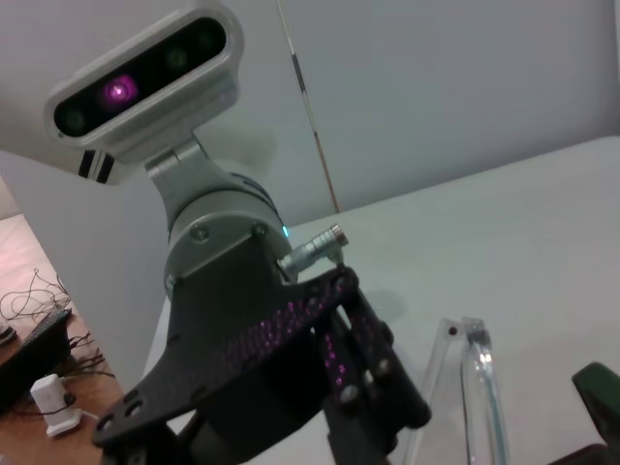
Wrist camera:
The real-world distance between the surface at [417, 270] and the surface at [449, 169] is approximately 8.0 inches.
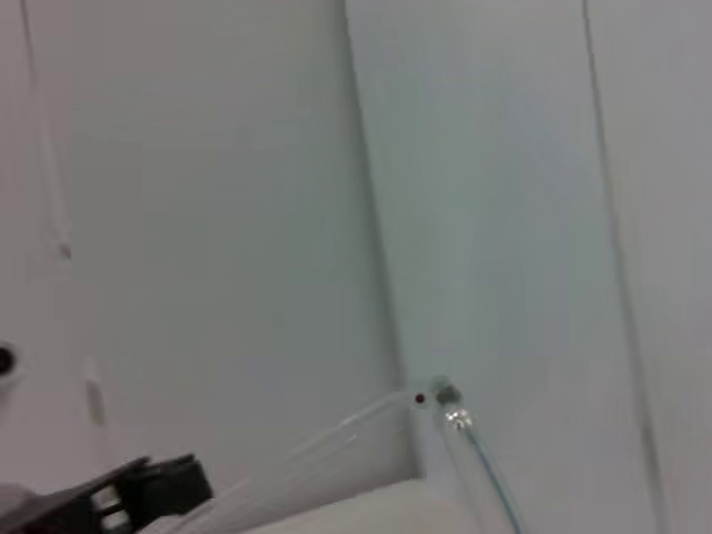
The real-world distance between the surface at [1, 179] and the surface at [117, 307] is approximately 6.4 inches.
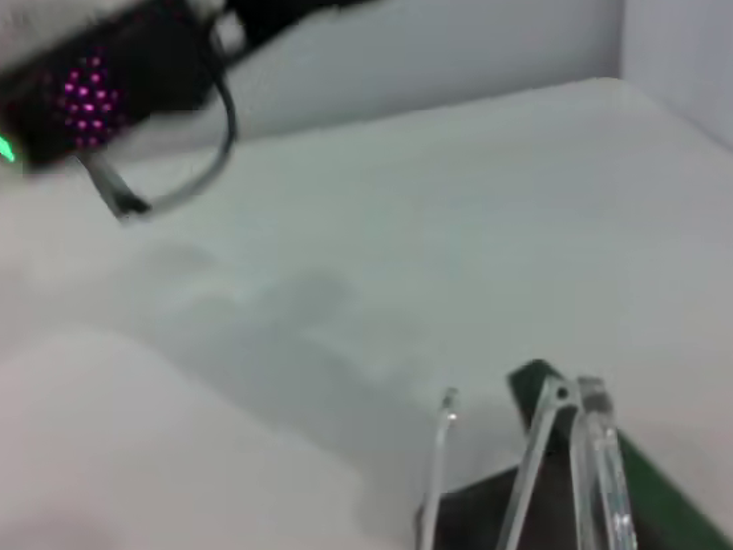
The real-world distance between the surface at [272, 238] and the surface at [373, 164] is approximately 5.0 inches.
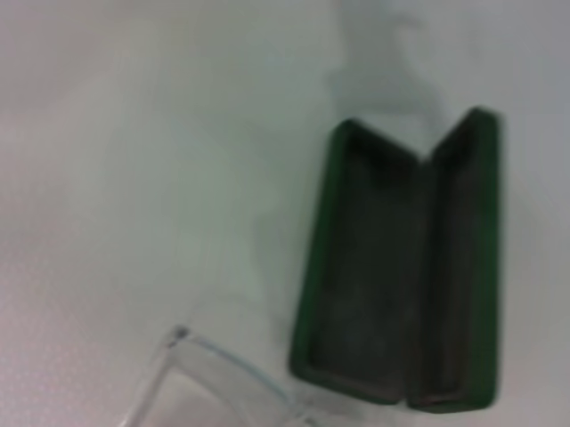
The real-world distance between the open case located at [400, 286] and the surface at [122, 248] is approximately 6.6 inches.
